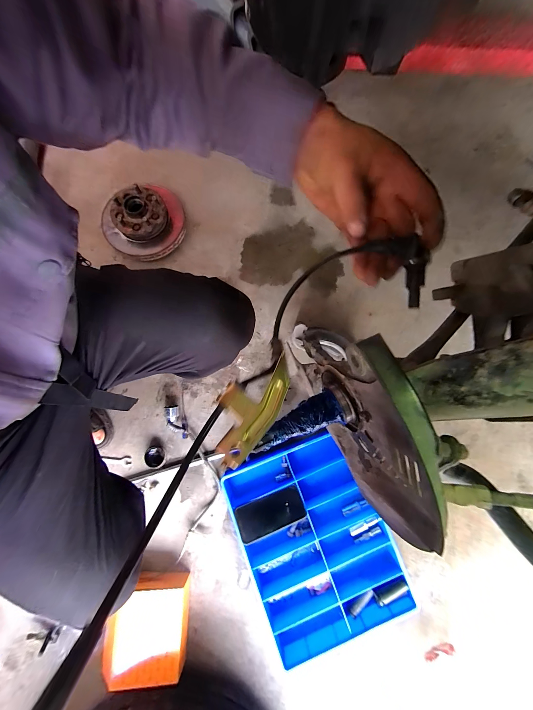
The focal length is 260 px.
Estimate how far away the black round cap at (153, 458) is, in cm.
70.5
